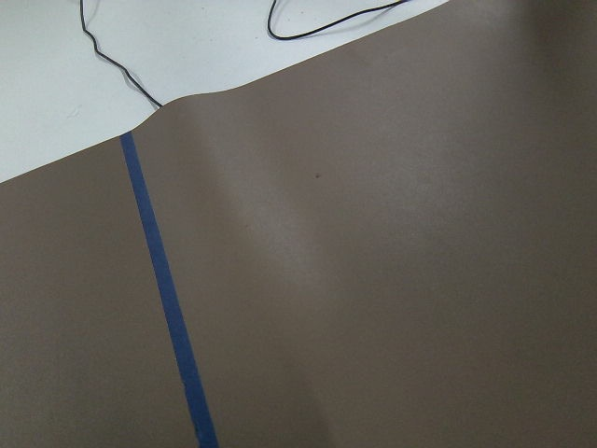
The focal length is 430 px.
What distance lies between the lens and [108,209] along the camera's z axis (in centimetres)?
31.4

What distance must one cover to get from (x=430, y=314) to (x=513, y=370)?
0.05 meters

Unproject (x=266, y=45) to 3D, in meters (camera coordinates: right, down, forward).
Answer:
(-0.042, -0.232, 0.555)

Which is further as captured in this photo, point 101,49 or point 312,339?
point 101,49

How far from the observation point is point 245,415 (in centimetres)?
22.9

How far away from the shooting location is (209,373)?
0.24 meters

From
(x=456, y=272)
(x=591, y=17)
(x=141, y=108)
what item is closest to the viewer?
(x=456, y=272)

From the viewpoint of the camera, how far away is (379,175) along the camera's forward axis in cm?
29.6

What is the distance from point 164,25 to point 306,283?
1.672 feet

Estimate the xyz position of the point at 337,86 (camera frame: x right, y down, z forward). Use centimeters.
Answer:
(3.0, -11.2, 34.6)

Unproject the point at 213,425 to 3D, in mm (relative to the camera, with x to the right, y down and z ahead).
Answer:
(-45, 105, 229)

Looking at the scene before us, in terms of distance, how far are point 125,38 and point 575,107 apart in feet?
1.85

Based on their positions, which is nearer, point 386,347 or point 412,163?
point 386,347

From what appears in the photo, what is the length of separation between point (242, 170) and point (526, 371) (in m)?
0.22

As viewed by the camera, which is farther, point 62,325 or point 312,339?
point 62,325

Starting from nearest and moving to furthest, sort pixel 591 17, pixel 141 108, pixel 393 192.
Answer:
pixel 393 192 → pixel 591 17 → pixel 141 108

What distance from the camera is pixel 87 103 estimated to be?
550mm

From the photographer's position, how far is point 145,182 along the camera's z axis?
323 mm

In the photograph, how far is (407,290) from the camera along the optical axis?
251mm

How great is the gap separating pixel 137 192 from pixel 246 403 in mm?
173

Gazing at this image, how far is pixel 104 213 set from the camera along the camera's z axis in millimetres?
314

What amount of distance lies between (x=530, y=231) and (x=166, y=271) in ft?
0.74

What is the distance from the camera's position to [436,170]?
291 mm
